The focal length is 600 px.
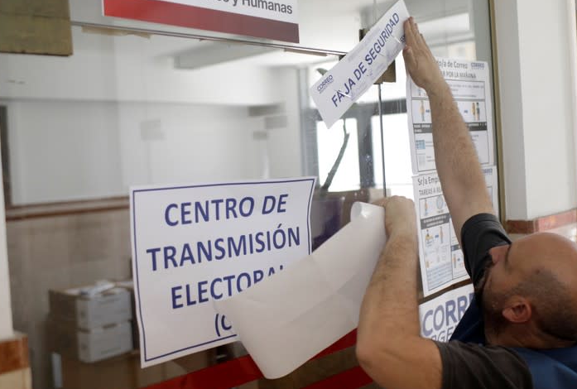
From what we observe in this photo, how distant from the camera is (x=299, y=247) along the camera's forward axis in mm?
1674

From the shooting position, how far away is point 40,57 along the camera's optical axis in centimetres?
121

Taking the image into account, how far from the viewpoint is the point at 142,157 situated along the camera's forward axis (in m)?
1.38

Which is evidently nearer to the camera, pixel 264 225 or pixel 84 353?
pixel 84 353

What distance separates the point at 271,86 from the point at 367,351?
805 mm

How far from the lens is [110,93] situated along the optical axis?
1.33 metres

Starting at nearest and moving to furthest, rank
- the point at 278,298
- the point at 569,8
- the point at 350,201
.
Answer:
the point at 278,298
the point at 350,201
the point at 569,8

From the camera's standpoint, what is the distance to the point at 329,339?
163 centimetres

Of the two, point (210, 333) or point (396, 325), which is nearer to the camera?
point (396, 325)

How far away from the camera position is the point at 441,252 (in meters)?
2.15

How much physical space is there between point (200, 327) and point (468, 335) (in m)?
0.66

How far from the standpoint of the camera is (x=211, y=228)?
4.84 feet

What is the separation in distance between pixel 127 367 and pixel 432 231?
3.87 ft

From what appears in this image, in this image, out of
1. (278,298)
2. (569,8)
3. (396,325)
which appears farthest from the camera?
(569,8)

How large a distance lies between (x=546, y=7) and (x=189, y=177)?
197 centimetres

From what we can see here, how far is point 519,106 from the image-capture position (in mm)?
2430

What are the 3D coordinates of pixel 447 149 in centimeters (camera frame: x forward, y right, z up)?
(175, 47, 13)

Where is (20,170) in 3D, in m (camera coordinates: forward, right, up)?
(1.19, -0.54, 0.05)

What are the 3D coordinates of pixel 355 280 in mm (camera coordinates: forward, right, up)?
(1604, 180, -232)

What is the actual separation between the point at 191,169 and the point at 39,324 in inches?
19.4

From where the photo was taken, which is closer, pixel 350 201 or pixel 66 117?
pixel 66 117

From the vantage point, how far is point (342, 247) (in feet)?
5.16

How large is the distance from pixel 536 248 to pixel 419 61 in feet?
2.64
